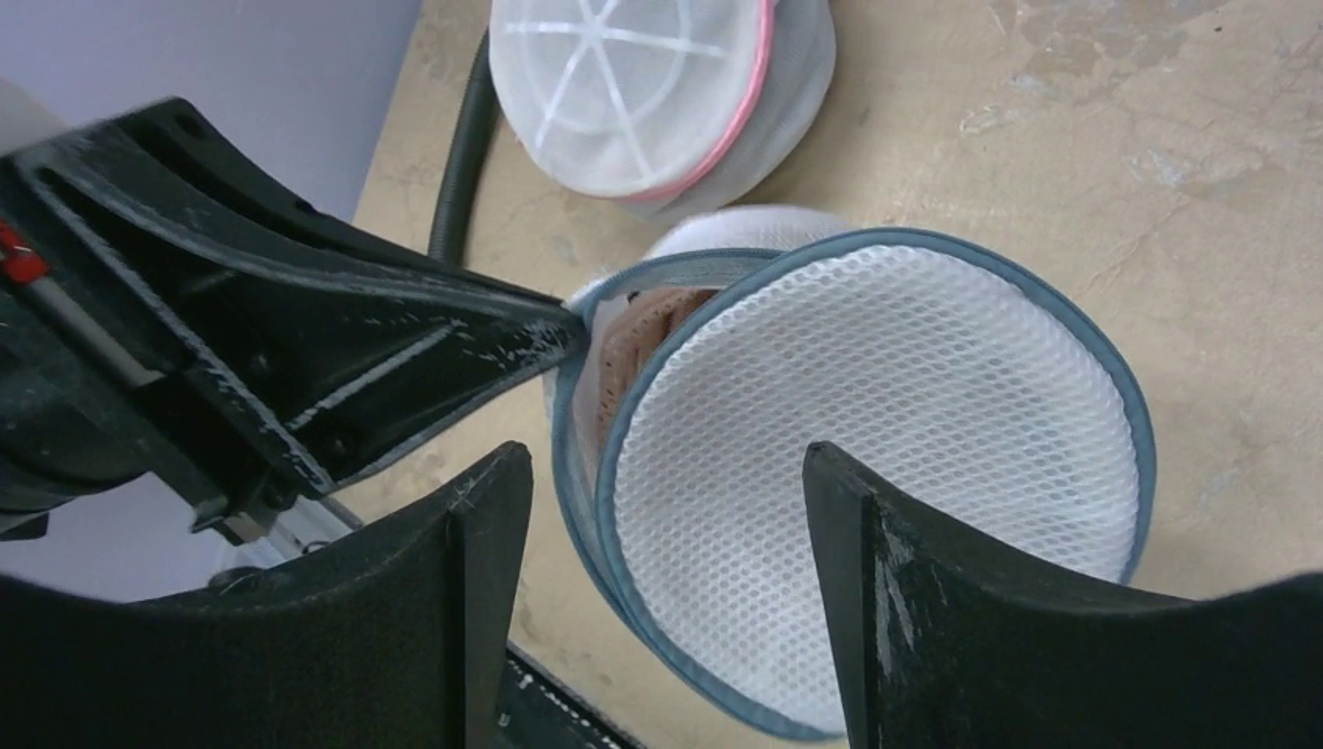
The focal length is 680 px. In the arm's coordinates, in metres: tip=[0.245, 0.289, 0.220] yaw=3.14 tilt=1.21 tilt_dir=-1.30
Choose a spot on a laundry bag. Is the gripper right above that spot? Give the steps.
Laundry bag: at (796, 328)
Where the gripper would land: (779, 474)
Gap right in the image ≈ 0.014 m
Gap up in the image ≈ 0.036 m
Image right, in the arm's axes = (cos(yaw), sin(yaw)) = (cos(3.14), sin(3.14)) = (-1.000, 0.002)
Image up, in the arm's axes = (-sin(yaw), cos(yaw)) = (-0.002, -1.000)
Move = gap right * image right + gap up * image up = 0.014 * (-1.000, 0.002) + 0.036 * (-0.002, -1.000) = (-0.014, -0.036) m
New position = tip + move = (0.245, 0.289) + (-0.014, -0.036) = (0.231, 0.253) m
Length of the move = sqrt((-0.014)^2 + (-0.036)^2) = 0.039 m
Lined up (within 0.02 m)? 0.039 >= 0.02, so no
